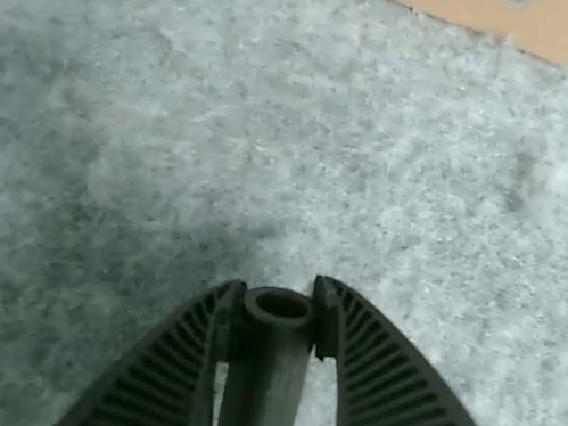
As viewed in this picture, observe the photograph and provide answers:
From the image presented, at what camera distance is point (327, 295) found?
0.117 metres

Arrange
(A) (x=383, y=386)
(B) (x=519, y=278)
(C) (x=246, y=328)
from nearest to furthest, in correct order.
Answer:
(A) (x=383, y=386)
(C) (x=246, y=328)
(B) (x=519, y=278)

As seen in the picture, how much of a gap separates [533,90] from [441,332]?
10.8cm

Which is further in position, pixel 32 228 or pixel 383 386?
pixel 32 228

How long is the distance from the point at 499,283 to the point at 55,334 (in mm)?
140

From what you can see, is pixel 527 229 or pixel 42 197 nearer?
pixel 42 197

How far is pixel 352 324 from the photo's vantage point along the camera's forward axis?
10.9cm

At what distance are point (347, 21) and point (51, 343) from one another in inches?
5.97

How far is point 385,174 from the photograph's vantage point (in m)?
0.180

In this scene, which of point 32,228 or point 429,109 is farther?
point 429,109

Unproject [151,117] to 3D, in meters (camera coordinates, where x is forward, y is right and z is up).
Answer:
(0.172, -0.044, 0.032)

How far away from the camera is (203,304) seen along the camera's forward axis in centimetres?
11.4

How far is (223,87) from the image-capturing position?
0.590ft

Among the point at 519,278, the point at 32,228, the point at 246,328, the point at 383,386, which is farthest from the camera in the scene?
the point at 519,278

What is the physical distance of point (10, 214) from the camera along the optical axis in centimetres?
15.5

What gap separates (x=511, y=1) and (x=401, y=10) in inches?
1.64

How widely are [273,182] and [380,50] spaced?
0.234 feet

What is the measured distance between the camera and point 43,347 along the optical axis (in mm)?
146

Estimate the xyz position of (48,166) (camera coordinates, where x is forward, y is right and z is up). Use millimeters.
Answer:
(161, -72, 14)

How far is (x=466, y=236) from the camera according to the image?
178 millimetres

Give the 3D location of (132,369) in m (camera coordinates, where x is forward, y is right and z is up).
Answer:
(0.092, -0.026, -0.027)

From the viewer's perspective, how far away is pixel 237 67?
0.183m
